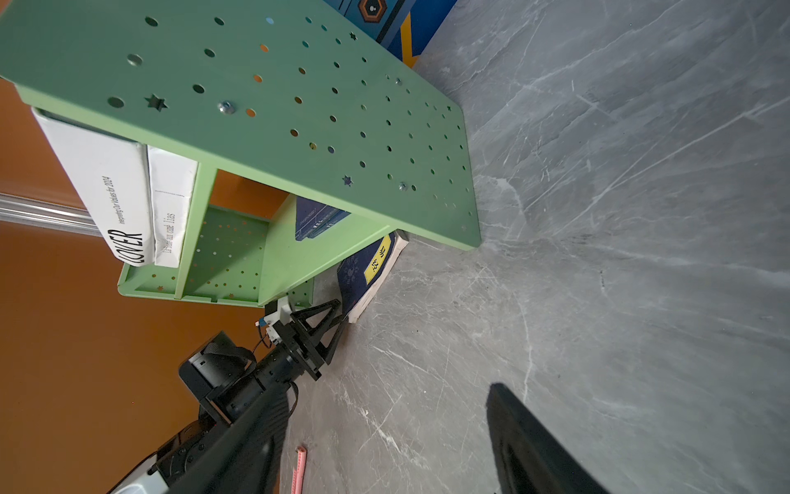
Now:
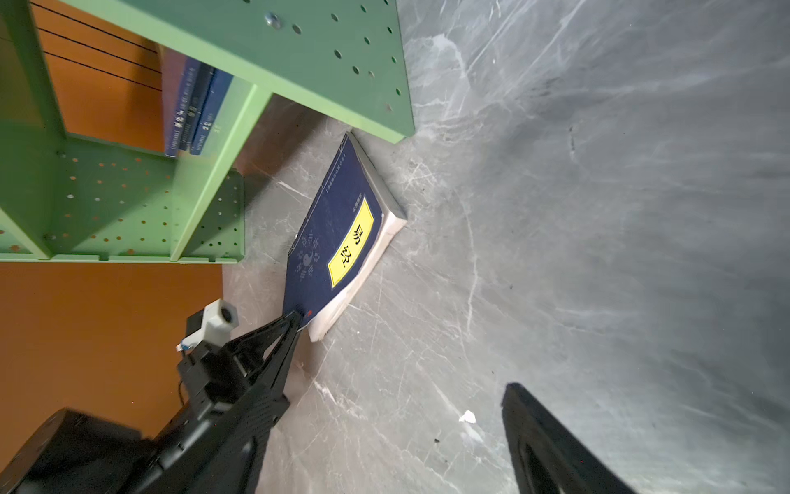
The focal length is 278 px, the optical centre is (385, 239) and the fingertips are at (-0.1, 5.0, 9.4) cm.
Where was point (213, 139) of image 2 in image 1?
[328, 233]
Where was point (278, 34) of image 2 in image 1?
[405, 194]
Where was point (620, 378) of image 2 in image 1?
[642, 458]
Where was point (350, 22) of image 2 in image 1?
[441, 172]
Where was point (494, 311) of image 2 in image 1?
[545, 392]
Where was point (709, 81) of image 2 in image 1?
[690, 265]
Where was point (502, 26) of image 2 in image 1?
[550, 188]
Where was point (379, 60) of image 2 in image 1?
[458, 193]
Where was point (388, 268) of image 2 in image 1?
[454, 343]
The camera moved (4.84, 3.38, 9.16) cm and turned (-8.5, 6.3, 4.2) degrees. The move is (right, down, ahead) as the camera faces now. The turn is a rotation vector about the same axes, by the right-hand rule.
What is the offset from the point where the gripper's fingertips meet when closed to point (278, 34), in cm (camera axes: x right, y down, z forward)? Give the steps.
Same point in image 1: (405, 194)
Lens distortion: small
Corrected for the turn = (405, 194) rotated by (8.5, -6.3, -4.2) degrees = (370, 150)
Disparity in y = 150 - 34 = 116 px
Pixels from centre = 150 - 239 = -89 px
Depth = (focal length · move down - pixels from centre · move ahead) / disparity = (278 · 3.38 - (-89) · 9.16) / 116 = (939.64 - (-815.24)) / 116 = 1754.88 / 116 = 15.1 cm
Right of the camera ≈ -5.9 cm
Down from the camera ≈ -10.4 cm
Offset = (right, down, depth) - fingertips = (-5.9, -10.4, 15.1) - (-0.1, 5.0, 9.4) = (-5.8, -15.4, 5.7) cm
Would the fingertips close on that exact spot? no
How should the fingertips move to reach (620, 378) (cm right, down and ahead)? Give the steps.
Same point in image 1: (642, 458)
Lens distortion: small, but non-square pixels can throw off triangulation
Depth ≈ 12.9 cm
Right of the camera ≈ 10.9 cm
Down from the camera ≈ 6.1 cm
Offset = (right, down, depth) - fingertips = (10.9, 6.1, 12.9) - (-0.1, 5.0, 9.4) = (11.0, 1.1, 3.5) cm
Would the fingertips close on that exact spot? no
